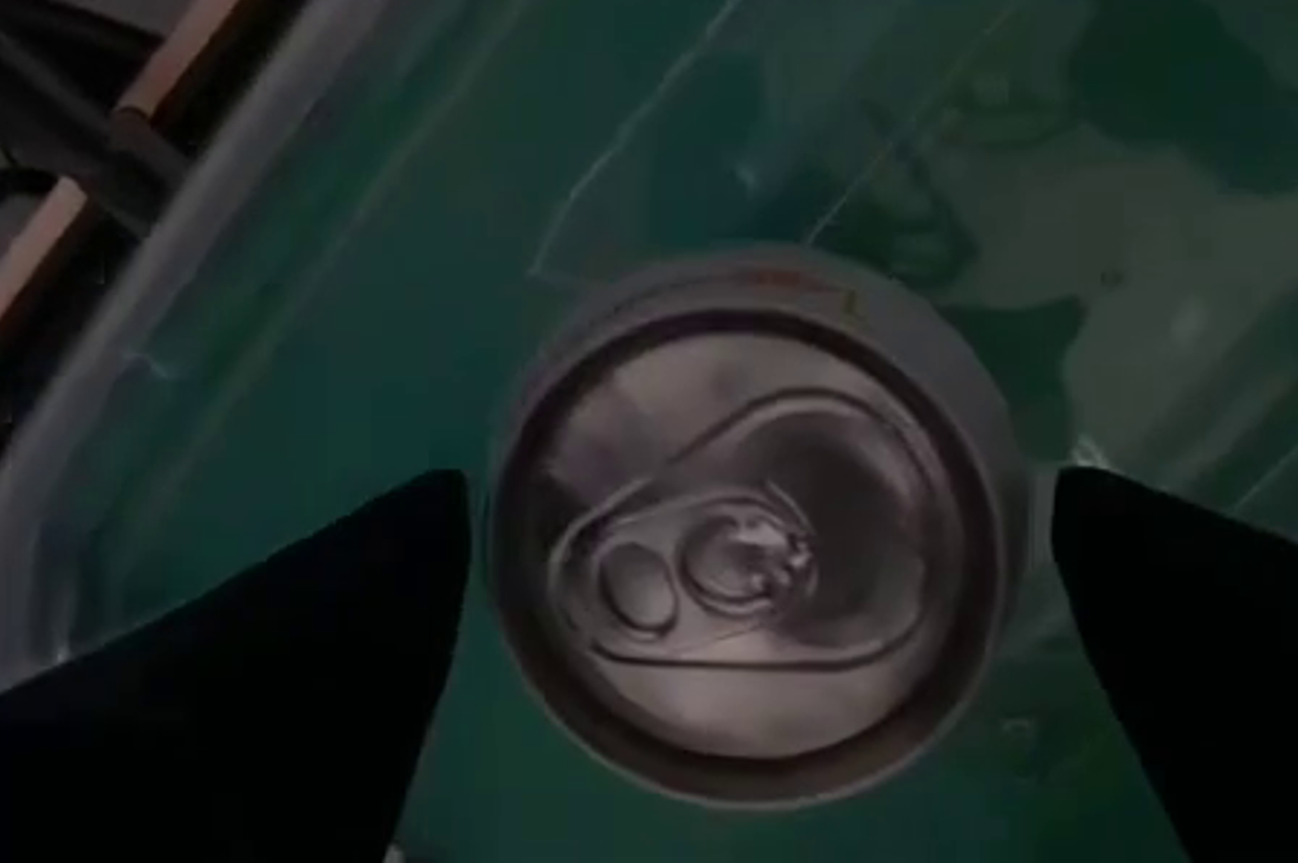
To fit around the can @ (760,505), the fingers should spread 5.7 centimetres.
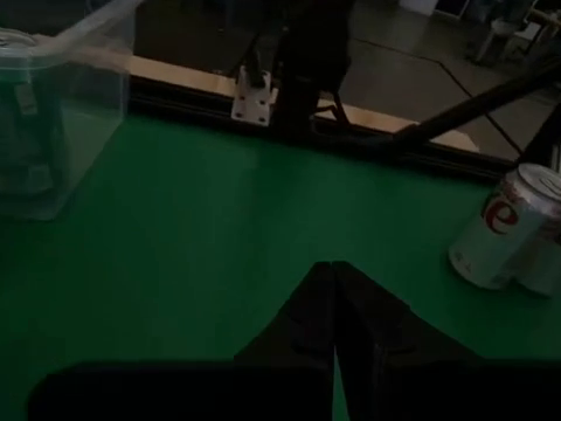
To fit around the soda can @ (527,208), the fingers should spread 5.3 centimetres.
